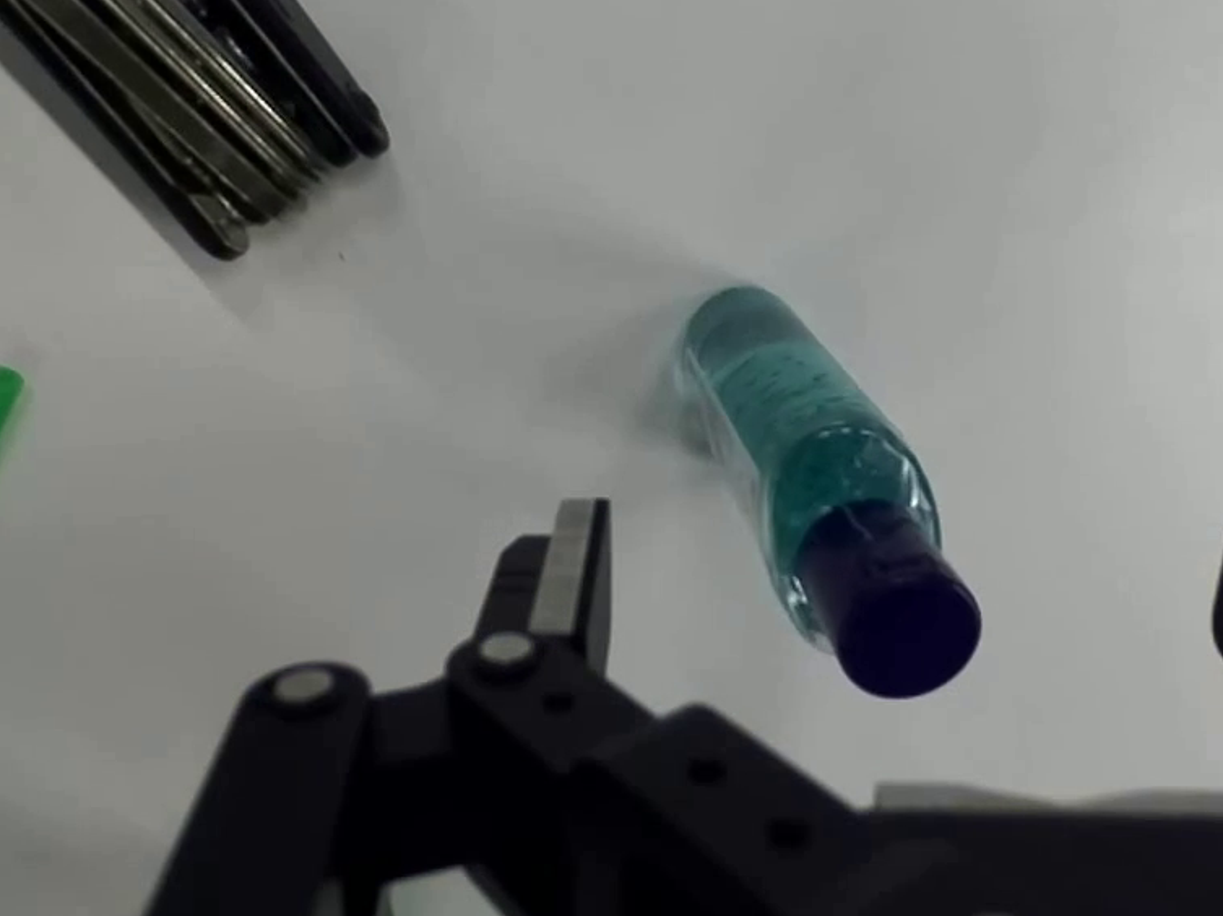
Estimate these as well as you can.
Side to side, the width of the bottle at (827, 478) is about three centimetres.
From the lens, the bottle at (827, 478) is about nineteen centimetres away.
